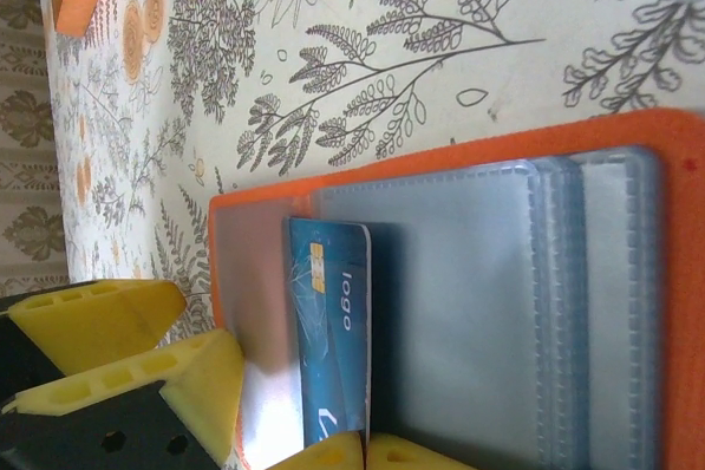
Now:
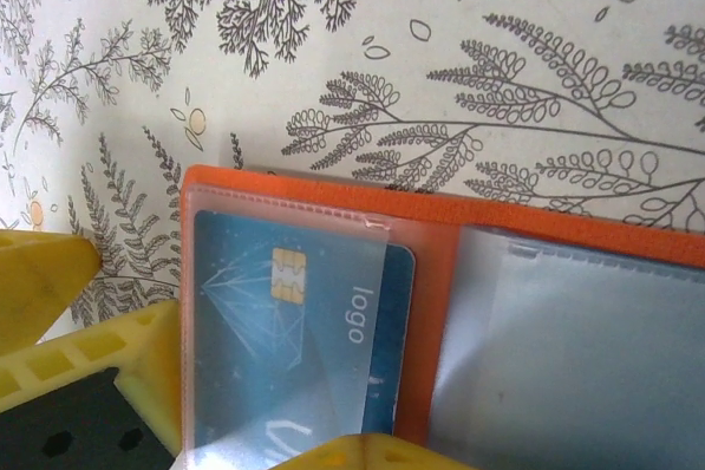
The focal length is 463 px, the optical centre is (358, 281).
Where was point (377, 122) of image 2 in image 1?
[273, 123]
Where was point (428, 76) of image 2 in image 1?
[289, 81]
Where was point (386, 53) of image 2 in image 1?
[271, 77]
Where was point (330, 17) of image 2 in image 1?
[245, 68]
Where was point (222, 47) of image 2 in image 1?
[205, 112]
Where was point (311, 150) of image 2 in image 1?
[248, 159]
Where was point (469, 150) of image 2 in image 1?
[314, 119]
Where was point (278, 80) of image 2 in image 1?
[230, 120]
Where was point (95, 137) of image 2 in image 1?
[159, 203]
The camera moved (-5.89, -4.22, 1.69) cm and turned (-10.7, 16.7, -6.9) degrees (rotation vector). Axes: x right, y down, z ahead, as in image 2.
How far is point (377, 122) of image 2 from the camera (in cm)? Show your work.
Same point in image 1: (273, 123)
Lens distortion: small
Without the rotation = (273, 123) rotated by (10.7, -16.7, 6.9) degrees = (135, -26)
Shift in x = 135 - 377 = -242 px
Pixels from centre = 135 - 358 = -223 px
Depth = (focal length * move right - pixels from centre * move ahead) / shift = (463 * (-5.89) - (-223) * 1.69) / (-242) = (-2727.07 - (-376.87)) / (-242) = -2350.2 / (-242) = 9.7 cm
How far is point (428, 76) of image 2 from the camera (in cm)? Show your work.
Same point in image 1: (289, 81)
Lens distortion: small
Without the rotation = (289, 81) rotated by (10.7, -16.7, 6.9) degrees = (160, -75)
Shift in x = 160 - 428 = -268 px
Pixels from centre = 160 - 358 = -198 px
Depth = (focal length * move right - pixels from centre * move ahead) / shift = (463 * (-5.89) - (-198) * 1.69) / (-268) = (-2727.07 - (-334.62)) / (-268) = -2392.45 / (-268) = 8.9 cm
